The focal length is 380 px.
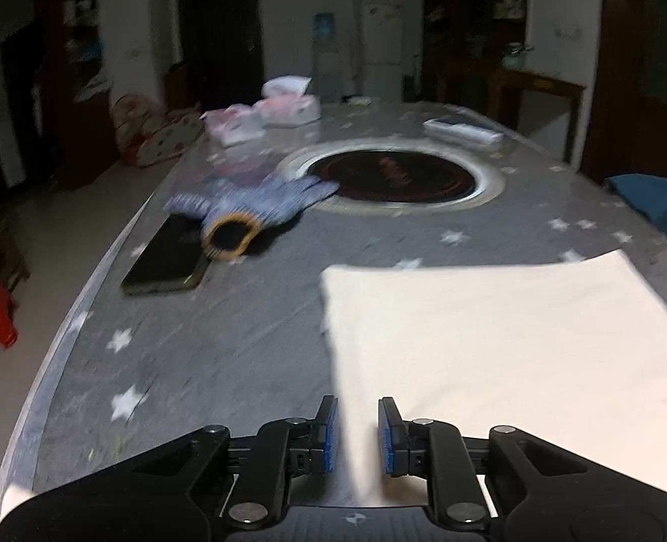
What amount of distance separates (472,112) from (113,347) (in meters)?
1.018

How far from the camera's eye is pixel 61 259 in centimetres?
178.8

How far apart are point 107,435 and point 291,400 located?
0.117 m

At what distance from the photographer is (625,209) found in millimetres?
419

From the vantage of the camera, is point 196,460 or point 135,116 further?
point 135,116

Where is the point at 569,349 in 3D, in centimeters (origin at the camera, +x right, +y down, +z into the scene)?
(15.5, 4.8, 20.7)

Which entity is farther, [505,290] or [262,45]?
[262,45]

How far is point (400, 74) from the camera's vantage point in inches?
160.63

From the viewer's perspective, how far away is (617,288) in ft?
0.824

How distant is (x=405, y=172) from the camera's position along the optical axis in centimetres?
50.8

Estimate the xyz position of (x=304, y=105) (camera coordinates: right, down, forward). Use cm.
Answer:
(-6.6, -36.0, 75.5)

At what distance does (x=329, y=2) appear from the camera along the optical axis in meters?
3.813

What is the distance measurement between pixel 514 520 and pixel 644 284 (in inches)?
12.67

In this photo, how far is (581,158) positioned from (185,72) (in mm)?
4129

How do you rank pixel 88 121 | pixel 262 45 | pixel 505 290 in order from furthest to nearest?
pixel 262 45 → pixel 88 121 → pixel 505 290

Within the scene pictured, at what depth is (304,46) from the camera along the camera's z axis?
4.110 metres

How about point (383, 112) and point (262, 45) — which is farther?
point (262, 45)

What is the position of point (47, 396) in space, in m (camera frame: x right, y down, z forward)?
(-0.210, 0.082, 0.200)

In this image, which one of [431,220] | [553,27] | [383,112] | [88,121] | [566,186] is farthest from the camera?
[88,121]

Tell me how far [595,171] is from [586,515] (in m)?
2.704

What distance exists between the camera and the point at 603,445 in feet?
0.480

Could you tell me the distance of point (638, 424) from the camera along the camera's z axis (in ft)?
0.497

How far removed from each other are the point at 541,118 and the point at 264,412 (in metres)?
3.067
